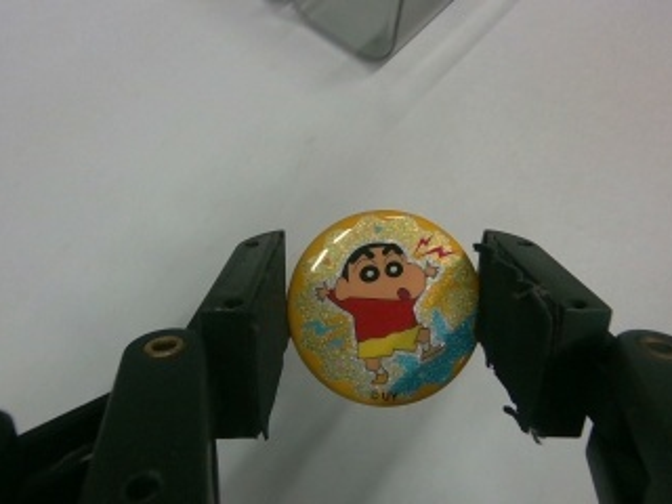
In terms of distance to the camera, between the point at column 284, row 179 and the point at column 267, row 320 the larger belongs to the point at column 284, row 179.
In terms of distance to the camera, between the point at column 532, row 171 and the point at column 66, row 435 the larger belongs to the point at column 532, row 171.
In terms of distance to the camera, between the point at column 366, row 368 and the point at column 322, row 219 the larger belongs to the point at column 322, row 219.
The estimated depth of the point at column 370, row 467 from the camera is 14.7cm.
